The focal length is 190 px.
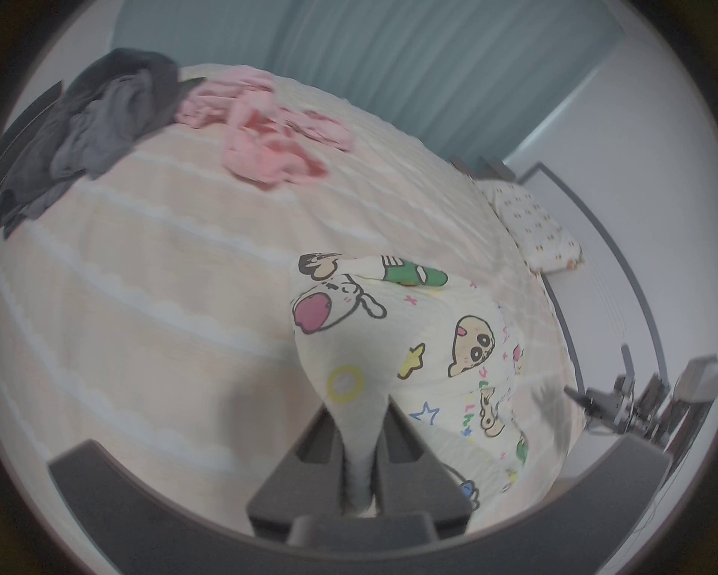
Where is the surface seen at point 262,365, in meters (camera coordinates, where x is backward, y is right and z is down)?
(-0.112, -0.062, 0.050)

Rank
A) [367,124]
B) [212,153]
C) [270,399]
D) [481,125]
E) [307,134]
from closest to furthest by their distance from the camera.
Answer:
[270,399], [212,153], [307,134], [367,124], [481,125]

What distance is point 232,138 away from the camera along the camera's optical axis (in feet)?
0.496

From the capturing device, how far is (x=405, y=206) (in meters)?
0.318

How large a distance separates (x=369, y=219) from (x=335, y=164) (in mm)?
133

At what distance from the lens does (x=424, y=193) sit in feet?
1.348

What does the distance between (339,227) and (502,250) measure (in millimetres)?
577

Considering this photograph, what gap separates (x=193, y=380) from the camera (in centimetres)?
8.8

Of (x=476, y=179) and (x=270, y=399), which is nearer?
(x=270, y=399)

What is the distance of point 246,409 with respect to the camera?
0.095 m

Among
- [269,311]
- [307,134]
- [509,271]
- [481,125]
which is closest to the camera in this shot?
[269,311]

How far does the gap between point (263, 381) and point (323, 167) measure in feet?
0.863

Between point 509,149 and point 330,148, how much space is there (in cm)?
167.7

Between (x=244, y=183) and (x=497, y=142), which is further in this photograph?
(x=497, y=142)

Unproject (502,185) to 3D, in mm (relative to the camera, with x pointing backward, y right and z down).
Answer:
(-884, 840, -596)

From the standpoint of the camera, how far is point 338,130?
1.048ft

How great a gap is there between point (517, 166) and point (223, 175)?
1.751 metres

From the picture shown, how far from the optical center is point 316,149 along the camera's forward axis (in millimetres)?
291

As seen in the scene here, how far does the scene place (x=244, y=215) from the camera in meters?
0.163

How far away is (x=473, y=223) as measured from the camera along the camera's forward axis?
0.499 metres

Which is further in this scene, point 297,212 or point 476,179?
point 476,179

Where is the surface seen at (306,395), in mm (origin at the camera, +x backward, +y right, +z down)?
(-115, -34, 71)

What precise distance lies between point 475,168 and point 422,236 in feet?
5.286
